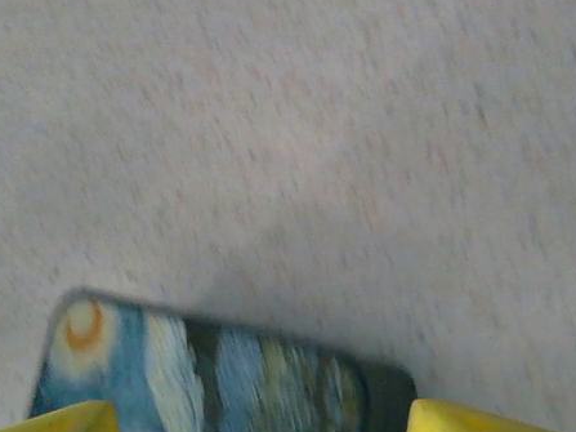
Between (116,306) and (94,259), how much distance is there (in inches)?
4.97

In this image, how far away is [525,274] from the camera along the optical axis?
7.66 inches

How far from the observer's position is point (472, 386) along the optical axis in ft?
0.627

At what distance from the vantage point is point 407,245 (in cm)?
21.6

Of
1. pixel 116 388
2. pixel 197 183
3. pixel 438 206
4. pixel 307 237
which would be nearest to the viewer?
pixel 116 388

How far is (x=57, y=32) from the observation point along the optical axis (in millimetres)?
374

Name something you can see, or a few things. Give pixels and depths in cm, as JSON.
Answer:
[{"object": "tin", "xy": [228, 414], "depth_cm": 14.9}]

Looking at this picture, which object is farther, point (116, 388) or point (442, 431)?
point (116, 388)

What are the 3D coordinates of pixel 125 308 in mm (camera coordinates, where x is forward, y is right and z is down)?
(177, -59, 33)

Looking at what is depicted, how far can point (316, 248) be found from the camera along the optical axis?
0.234m

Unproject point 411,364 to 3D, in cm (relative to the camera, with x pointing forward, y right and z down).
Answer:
(20.2, 4.9, 5.9)

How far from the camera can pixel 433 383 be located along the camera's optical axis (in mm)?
197

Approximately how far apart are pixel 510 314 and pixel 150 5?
28.6cm

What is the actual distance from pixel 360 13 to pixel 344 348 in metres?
0.164

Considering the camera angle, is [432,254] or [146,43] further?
[146,43]

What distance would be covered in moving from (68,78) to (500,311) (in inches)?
12.37

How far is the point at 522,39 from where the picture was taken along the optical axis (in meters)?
0.220

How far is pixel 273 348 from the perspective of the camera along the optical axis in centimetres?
14.9
